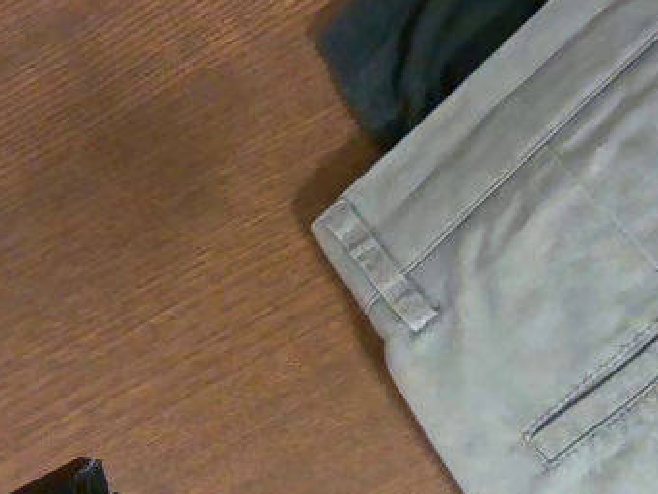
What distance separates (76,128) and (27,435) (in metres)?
0.116

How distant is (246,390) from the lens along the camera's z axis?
23.6 centimetres

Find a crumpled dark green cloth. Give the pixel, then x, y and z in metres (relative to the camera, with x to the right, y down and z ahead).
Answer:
(448, 0), at (0.043, -0.088, 0.223)

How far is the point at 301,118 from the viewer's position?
0.779 feet

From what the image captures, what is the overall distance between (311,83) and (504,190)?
0.084 meters

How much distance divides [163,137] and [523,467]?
176mm

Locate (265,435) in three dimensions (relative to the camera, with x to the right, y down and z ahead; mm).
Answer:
(-23, 70, 235)

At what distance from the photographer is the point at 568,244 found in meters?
0.199

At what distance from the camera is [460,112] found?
0.210 meters

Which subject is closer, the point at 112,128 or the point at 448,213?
the point at 448,213

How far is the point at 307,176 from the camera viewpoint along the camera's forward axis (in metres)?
0.236

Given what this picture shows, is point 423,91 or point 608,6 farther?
point 423,91

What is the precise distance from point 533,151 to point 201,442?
159 mm

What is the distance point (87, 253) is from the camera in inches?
9.65

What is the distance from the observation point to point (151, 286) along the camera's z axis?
9.52 inches

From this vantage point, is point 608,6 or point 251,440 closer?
point 608,6

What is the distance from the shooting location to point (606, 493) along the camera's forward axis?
0.648 feet

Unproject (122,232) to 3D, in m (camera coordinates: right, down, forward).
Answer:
(-0.076, -0.005, 0.244)
